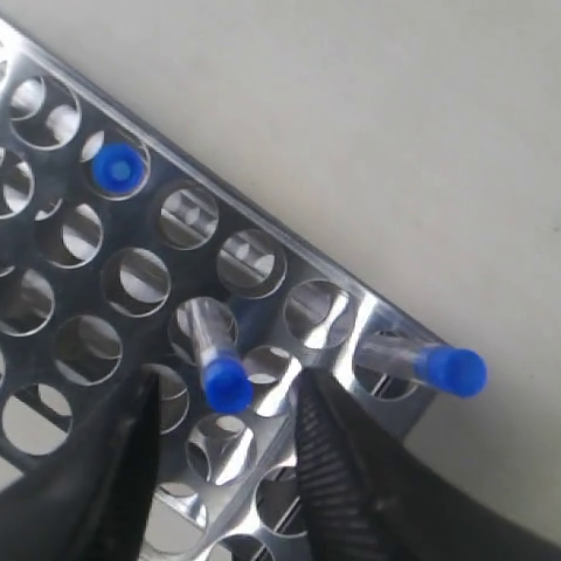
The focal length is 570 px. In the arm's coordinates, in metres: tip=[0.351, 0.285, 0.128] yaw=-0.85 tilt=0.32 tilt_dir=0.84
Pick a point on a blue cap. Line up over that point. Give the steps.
Blue cap: at (228, 388)
Where the gripper would land: (233, 379)
Error right in the image ≈ -0.001 m
Error up in the image ≈ -0.003 m
Image right, in the arm's axes = (cos(yaw), sin(yaw)) = (cos(-0.85), sin(-0.85)) = (0.660, -0.751)
Image up, in the arm's axes = (-sin(yaw), cos(yaw)) = (0.751, 0.660)
Move = error right × image right + error up × image up = -0.001 × (0.660, -0.751) + (-0.003) × (0.751, 0.660) = (-0.003, -0.001) m
Goal = tip + move = (0.351, 0.285) + (-0.003, -0.001) = (0.348, 0.284) m
Length of the move = √((-0.003)² + (-0.001)²) = 0.003 m
Already lined up (within 0.02 m)? 0.003 < 0.02, so yes
